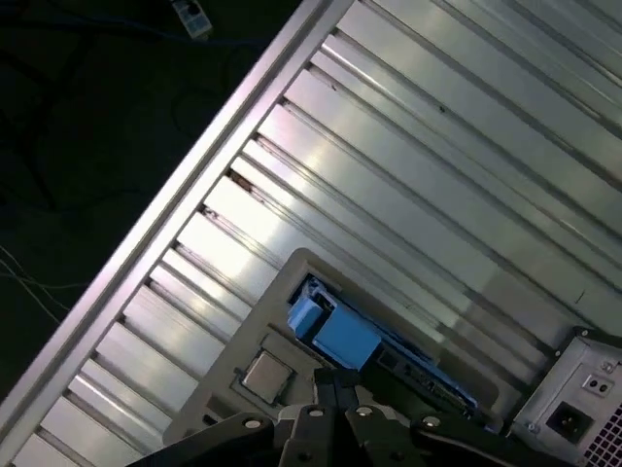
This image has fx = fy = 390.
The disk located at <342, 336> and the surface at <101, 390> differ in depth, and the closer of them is the disk located at <342, 336>.
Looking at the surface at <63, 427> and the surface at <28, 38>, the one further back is the surface at <28, 38>.
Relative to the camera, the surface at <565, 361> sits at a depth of 32.9 cm.
